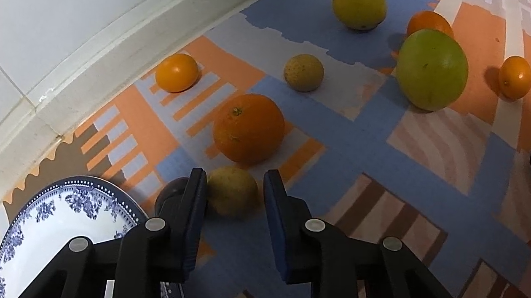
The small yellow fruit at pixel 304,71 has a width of 2.8 cm.
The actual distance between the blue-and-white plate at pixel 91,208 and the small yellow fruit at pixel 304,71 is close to 17.3 cm.
